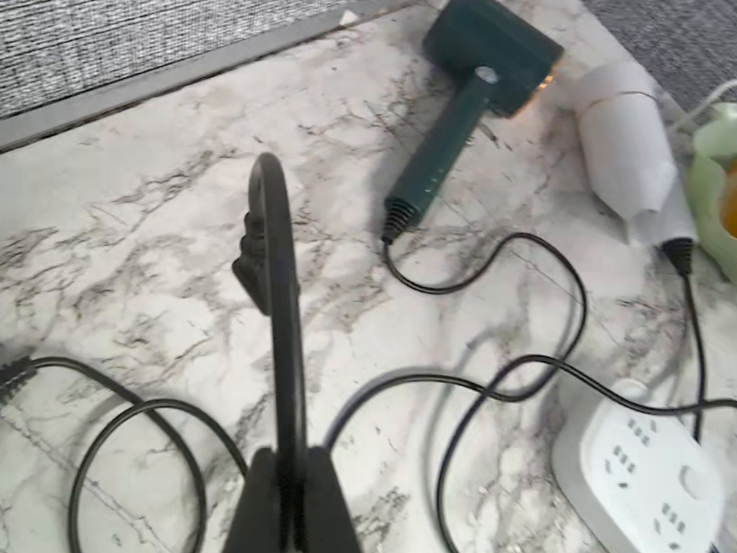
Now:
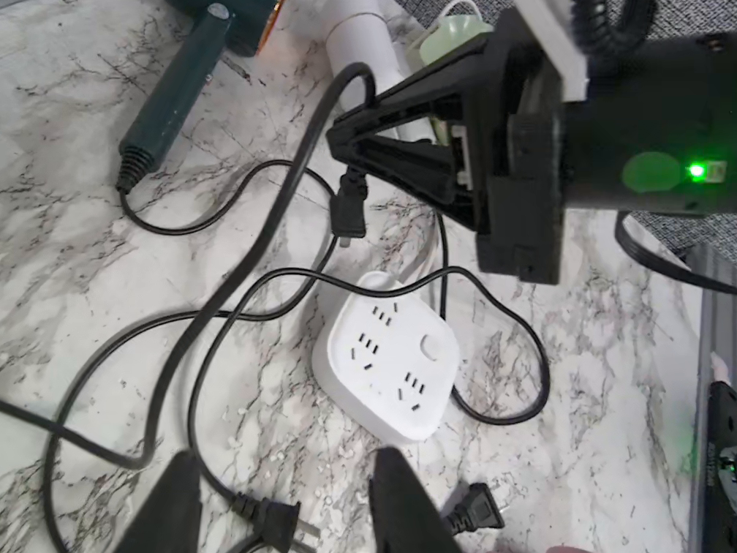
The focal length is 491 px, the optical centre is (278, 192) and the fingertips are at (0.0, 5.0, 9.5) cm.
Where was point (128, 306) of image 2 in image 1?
[383, 354]
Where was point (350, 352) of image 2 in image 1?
[604, 463]
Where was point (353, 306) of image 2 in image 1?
[608, 414]
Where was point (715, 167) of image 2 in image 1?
out of view
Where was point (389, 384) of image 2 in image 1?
[645, 511]
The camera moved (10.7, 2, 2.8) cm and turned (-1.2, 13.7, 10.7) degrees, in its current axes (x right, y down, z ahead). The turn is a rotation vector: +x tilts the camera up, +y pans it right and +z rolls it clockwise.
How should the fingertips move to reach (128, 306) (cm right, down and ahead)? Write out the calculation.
Match in image 1: (383, 354)
Lens distortion: small
With the camera's turn undone = (383, 354) rotated by (1.2, -13.7, -10.7) degrees = (291, 328)
Shift in x = 291 - 128 = 163 px
Pixels from centre = 291 - 278 = 13 px
Depth = (focal length * move right - pixels from centre * move ahead) / shift = (491 * 10.7 - 13 * 2.8) / 163 = (5253.7 - 36.4) / 163 = 5217.3 / 163 = 32.0 cm
Right of the camera ~ -9.8 cm
Down from the camera ~ 7.0 cm
From the fingertips = (right, down, depth) - fingertips = (-9.8, 7.0, 32.0) - (0.0, 5.0, 9.5) = (-9.8, 2.0, 22.5) cm
Between the fingers? no
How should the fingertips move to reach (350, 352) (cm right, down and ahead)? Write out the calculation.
Match in image 1: (604, 463)
Lens distortion: small
With the camera's turn undone = (604, 463) rotated by (1.2, -13.7, -10.7) degrees = (490, 371)
Shift in x = 490 - 350 = 140 px
Pixels from centre = 490 - 278 = 212 px
Depth = (focal length * move right - pixels from centre * move ahead) / shift = (491 * 10.7 - 212 * 2.8) / 140 = (5253.7 - 593.6) / 140 = 4660.1 / 140 = 33.3 cm
Right of the camera ~ 4.8 cm
Down from the camera ~ 10.1 cm
From the fingertips = (right, down, depth) - fingertips = (4.8, 10.1, 33.3) - (0.0, 5.0, 9.5) = (4.8, 5.1, 23.8) cm
Between the fingers? no
